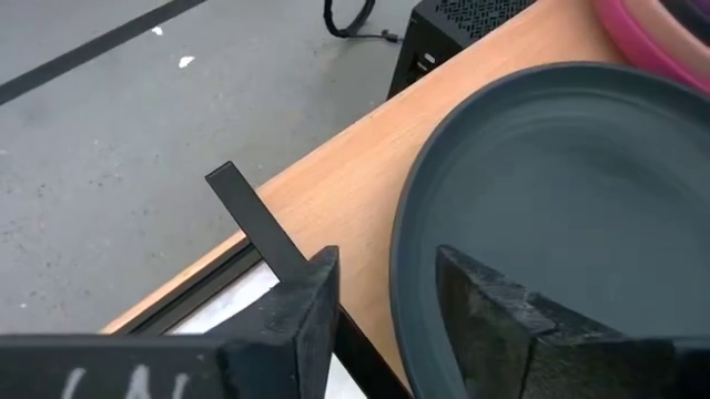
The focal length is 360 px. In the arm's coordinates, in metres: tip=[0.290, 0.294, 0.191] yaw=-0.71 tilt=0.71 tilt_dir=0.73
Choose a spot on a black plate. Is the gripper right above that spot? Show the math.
Black plate: at (558, 183)
Going straight down, the gripper lands at: (370, 286)
Error right in the image ≈ 0.093 m
Error up in the image ≈ 0.050 m
Image right, in the arm's axes = (cos(yaw), sin(yaw)) = (cos(-0.71), sin(-0.71)) = (0.758, -0.652)
Image up, in the arm's axes = (-sin(yaw), cos(yaw)) = (0.652, 0.758)
Move = error right × image right + error up × image up = 0.093 × (0.758, -0.652) + 0.050 × (0.652, 0.758) = (0.103, -0.023) m
New position = tip + move = (0.290, 0.294) + (0.103, -0.023) = (0.393, 0.271) m
Length of the move = √(0.103² + (-0.023)²) = 0.106 m
Lined up (within 0.02 m)? 0.106 ≥ 0.02, so no
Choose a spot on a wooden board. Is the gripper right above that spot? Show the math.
Wooden board: at (331, 197)
Going straight down, the gripper lands at: (370, 286)
Error right in the image ≈ -0.018 m
Error up in the image ≈ 0.039 m
Image right, in the arm's axes = (cos(yaw), sin(yaw)) = (cos(-0.71), sin(-0.71)) = (0.758, -0.652)
Image up, in the arm's axes = (-sin(yaw), cos(yaw)) = (0.652, 0.758)
Move = error right × image right + error up × image up = -0.018 × (0.758, -0.652) + 0.039 × (0.652, 0.758) = (0.012, 0.041) m
New position = tip + move = (0.290, 0.294) + (0.012, 0.041) = (0.302, 0.335) m
Length of the move = √(0.012² + 0.041²) = 0.043 m
Lined up (within 0.02 m)? 0.043 ≥ 0.02, so no
